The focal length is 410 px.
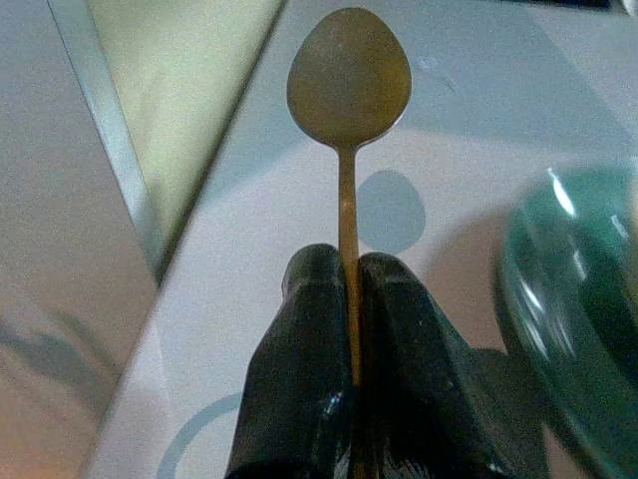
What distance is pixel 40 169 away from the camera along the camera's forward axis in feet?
0.61

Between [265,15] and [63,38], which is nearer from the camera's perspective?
[63,38]

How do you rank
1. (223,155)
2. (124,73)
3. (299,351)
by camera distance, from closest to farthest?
(299,351)
(124,73)
(223,155)

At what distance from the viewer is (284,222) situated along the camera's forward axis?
23.2cm

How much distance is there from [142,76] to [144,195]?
56mm

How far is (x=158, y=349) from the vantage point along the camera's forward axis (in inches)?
6.96

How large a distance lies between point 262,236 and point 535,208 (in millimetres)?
147

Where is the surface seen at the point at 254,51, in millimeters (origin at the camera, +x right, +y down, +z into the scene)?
(-59, -170, 375)

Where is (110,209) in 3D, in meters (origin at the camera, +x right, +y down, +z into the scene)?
(-0.102, -0.013, 0.199)

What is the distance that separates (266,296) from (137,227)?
0.08m

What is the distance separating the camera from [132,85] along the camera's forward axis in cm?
18.1

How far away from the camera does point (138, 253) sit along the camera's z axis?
0.725 ft

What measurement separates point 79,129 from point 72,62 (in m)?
0.03

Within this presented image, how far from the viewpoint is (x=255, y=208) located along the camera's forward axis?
240 millimetres

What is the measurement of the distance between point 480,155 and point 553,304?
0.14 metres

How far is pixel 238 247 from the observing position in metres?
0.22

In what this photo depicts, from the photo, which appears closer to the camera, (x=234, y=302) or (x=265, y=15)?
(x=234, y=302)

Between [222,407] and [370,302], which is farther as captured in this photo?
[222,407]

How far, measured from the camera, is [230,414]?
16.0 centimetres

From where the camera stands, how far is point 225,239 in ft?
0.73

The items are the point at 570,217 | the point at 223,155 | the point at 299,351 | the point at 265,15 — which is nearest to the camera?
the point at 299,351

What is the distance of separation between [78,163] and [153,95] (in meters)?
0.05

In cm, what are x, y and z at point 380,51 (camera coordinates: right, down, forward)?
(2.0, -6.0, 13.2)
